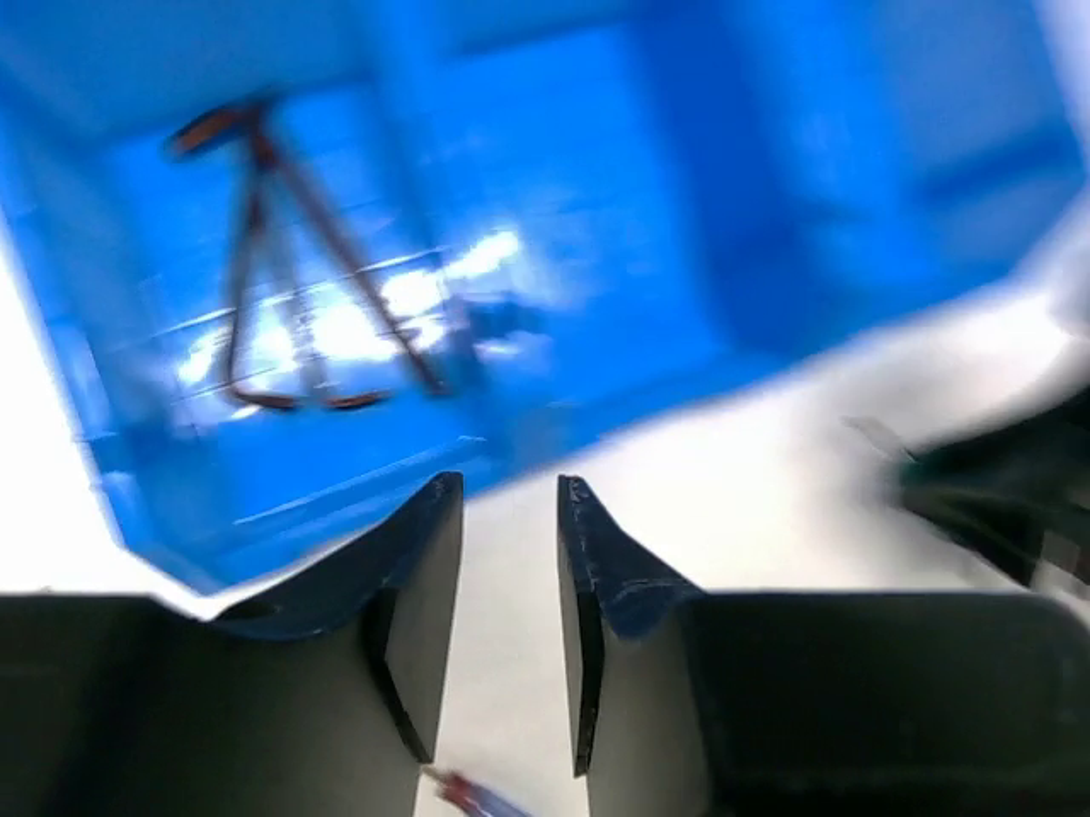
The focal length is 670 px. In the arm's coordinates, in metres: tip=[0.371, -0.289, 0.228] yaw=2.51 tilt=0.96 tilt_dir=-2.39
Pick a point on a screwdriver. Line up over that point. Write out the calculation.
Screwdriver: at (460, 790)
Where the gripper would land: (423, 467)
Offset right in the picture: about 0.021 m
Offset up in the picture: about -0.171 m
Picture right, in the arm's axes = (cos(yaw), sin(yaw)) = (cos(2.51), sin(2.51)) = (-0.807, 0.590)
Picture up, in the arm's axes = (-sin(yaw), cos(yaw)) = (-0.590, -0.807)
Move = offset right * picture right + offset up * picture up = 0.021 * (-0.807, 0.590) + (-0.171) * (-0.590, -0.807) = (0.084, 0.150) m
Goal = tip + move = (0.371, -0.289) + (0.084, 0.150) = (0.455, -0.139) m
Distance to move = sqrt(0.084^2 + 0.150^2) = 0.172 m
Lined up to begin with (within 0.02 m)? 0.172 >= 0.02, so no
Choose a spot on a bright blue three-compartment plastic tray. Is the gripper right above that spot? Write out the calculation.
Bright blue three-compartment plastic tray: at (622, 205)
Where the gripper would land: (423, 467)
Offset right in the picture: about 0.110 m
Offset up in the picture: about 0.149 m
Picture right, in the arm's axes = (cos(yaw), sin(yaw)) = (cos(2.51), sin(2.51)) = (-0.807, 0.590)
Picture up, in the arm's axes = (-sin(yaw), cos(yaw)) = (-0.590, -0.807)
Move = offset right * picture right + offset up * picture up = 0.110 * (-0.807, 0.590) + 0.149 * (-0.590, -0.807) = (-0.177, -0.055) m
Goal = tip + move = (0.371, -0.289) + (-0.177, -0.055) = (0.194, -0.344) m
Distance to move = sqrt((-0.177)^2 + (-0.055)^2) = 0.185 m
Lined up (within 0.02 m)? 0.185 >= 0.02, so no
